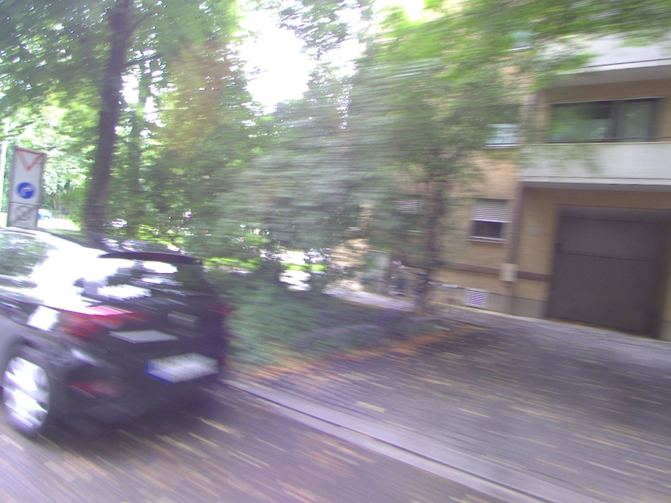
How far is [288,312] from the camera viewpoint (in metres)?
6.30

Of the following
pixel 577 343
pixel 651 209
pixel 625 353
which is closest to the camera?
pixel 625 353

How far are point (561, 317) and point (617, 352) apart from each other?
5.40 m

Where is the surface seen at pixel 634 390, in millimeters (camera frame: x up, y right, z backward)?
(-1859, 4155, -5932)

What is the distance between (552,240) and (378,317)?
6.89 m

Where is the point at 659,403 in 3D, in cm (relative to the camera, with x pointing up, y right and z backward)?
(-185, 407, -539)

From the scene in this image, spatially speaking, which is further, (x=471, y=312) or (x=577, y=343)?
(x=471, y=312)

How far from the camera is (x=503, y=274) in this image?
12.6 m

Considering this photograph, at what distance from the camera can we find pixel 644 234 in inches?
539

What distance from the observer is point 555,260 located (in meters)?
14.8

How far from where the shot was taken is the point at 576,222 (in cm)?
1459

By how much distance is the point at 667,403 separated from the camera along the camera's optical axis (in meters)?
5.38

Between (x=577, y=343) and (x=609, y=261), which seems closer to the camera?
(x=577, y=343)

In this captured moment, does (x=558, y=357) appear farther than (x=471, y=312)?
No

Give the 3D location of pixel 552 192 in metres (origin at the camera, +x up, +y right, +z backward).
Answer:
(1.61, 6.12, -12.09)

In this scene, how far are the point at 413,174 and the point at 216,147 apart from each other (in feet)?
11.7

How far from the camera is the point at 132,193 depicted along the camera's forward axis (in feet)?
33.9

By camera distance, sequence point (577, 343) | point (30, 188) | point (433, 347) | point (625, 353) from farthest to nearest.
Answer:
point (30, 188)
point (577, 343)
point (625, 353)
point (433, 347)

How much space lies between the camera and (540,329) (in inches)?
403

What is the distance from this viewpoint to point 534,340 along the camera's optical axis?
28.6 feet

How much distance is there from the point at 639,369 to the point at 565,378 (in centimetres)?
211

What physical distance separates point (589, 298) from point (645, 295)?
1.49 meters

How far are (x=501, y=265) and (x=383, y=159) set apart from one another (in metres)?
9.71
